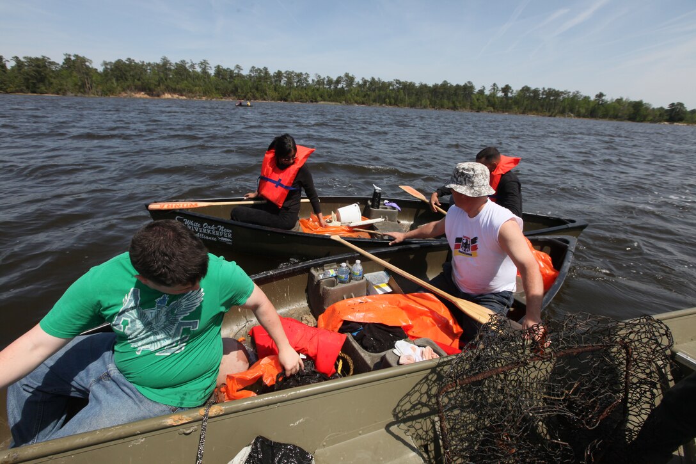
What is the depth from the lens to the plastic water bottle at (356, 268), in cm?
376.0
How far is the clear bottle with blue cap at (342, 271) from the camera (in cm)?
365.8
